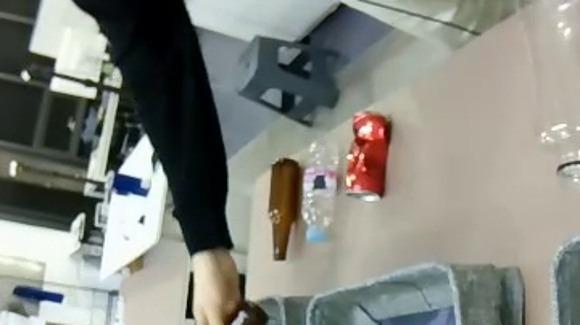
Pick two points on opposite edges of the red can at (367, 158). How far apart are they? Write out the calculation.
True span ≈ 12.7 cm
Opposite edges: (363, 198), (372, 113)
Span in pixels = sqrt((372 - 363)^2 + (198 - 113)^2) = 85 px
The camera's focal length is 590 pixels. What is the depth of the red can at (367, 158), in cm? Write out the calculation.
Distance = focal length * true span / span in pixels = 590 * 12.7 / 85 = 88.2 cm
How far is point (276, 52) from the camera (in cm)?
277.3
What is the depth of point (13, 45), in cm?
582.5
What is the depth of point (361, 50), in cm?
273.6
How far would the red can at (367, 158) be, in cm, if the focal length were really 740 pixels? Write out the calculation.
Distance = focal length * true span / span in pixels = 740 * 12.7 / 85 = 110.6 cm
